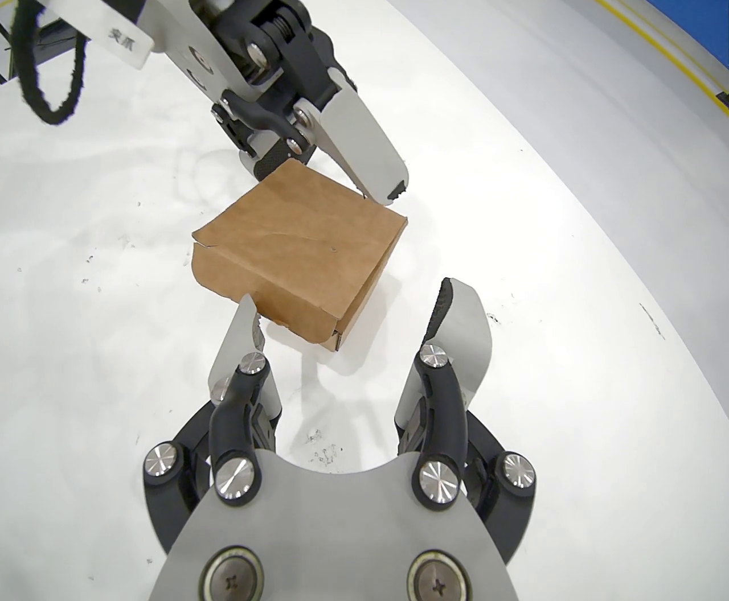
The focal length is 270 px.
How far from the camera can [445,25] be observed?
132.6 centimetres

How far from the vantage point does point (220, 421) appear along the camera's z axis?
7.3 centimetres

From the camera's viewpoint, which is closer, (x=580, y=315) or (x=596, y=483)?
(x=596, y=483)

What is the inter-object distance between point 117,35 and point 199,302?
18.2 cm

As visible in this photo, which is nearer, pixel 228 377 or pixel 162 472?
pixel 162 472

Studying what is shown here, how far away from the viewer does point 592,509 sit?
0.583 ft

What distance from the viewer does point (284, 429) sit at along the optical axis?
0.647ft

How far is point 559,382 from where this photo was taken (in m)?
0.204

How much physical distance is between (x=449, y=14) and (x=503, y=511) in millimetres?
2141

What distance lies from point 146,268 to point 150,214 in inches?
2.17

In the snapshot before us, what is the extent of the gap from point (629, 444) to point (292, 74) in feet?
1.059

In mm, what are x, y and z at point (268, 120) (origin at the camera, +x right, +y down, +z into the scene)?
(-31, -72, 110)

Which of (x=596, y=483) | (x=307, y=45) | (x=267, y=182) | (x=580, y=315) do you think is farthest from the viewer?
(x=580, y=315)

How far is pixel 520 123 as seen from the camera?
112.4cm

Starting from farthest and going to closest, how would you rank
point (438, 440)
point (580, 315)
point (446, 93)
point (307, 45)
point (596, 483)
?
point (446, 93) → point (580, 315) → point (596, 483) → point (307, 45) → point (438, 440)

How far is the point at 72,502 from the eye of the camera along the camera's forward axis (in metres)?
0.183

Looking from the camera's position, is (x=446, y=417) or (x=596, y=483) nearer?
(x=446, y=417)

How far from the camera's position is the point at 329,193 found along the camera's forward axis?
0.150 metres

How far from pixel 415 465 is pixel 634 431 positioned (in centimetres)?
25.9

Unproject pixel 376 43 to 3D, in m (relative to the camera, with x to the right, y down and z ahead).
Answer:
(0.040, -0.314, 0.316)

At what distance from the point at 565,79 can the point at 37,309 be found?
2.022m

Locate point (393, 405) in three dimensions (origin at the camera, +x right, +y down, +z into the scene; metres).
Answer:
(0.035, 0.080, 0.201)

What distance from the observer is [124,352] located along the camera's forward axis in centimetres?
21.4
